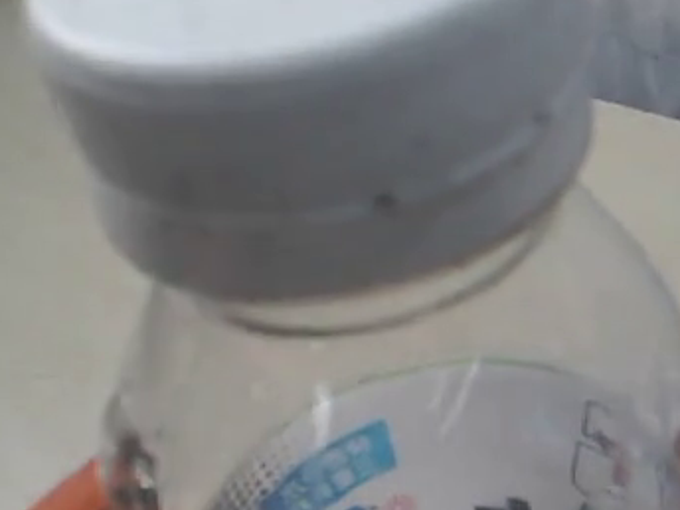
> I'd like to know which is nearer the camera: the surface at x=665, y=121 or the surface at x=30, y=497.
the surface at x=30, y=497
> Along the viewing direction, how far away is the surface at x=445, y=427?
8.7 cm
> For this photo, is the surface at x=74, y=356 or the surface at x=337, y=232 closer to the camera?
the surface at x=337, y=232
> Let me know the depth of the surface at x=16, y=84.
80.8 cm
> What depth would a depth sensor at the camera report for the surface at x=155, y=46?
6.5 cm
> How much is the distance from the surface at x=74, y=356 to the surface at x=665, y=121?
37.7 cm
